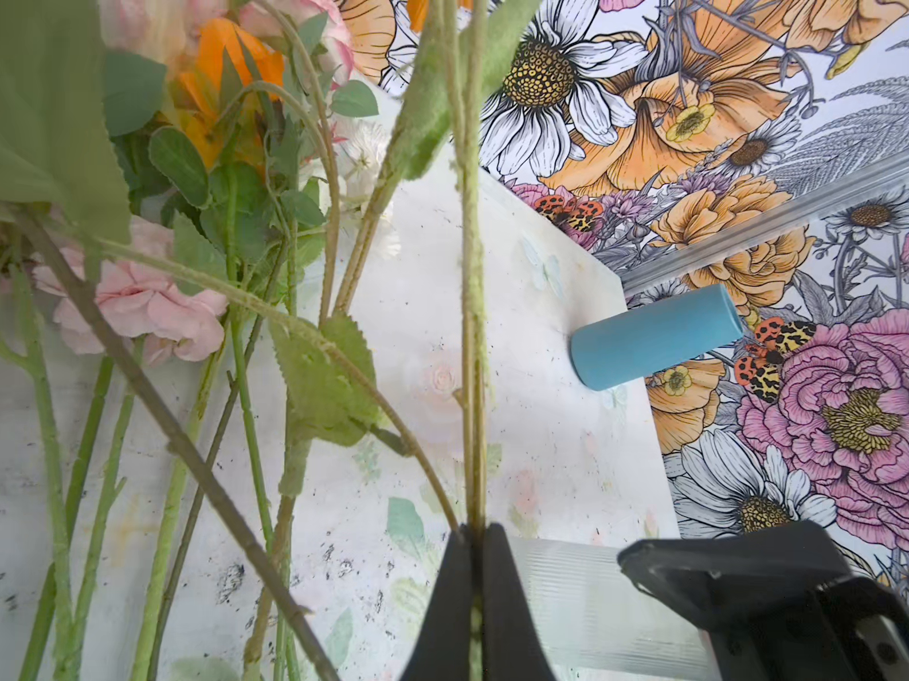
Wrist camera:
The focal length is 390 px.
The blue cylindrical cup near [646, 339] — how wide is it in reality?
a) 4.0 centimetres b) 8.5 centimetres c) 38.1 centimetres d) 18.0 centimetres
b

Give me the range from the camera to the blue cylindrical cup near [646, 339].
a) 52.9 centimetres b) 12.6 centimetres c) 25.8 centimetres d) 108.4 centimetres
a

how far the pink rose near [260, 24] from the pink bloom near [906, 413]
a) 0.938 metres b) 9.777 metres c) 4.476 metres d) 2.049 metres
a

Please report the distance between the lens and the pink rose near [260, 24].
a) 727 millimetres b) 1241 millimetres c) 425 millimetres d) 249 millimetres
d

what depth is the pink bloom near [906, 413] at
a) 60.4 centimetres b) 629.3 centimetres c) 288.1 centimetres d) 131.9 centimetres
a

